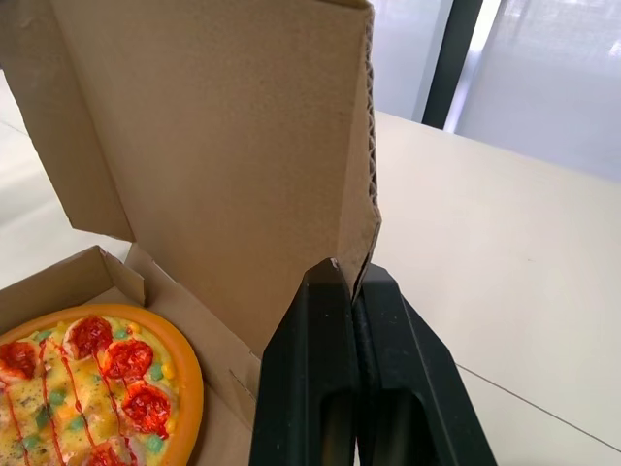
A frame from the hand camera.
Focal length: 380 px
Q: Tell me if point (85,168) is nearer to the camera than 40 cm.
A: yes
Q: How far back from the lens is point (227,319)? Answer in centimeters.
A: Point (227,319) sits about 24 cm away.
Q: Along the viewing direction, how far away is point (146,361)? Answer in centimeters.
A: It's roughly 24 cm from the lens.
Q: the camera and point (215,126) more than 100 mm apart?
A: yes
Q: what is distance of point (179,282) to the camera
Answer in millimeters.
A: Approximately 276 mm.
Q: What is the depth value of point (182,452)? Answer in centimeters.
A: I'd estimate 21 cm.
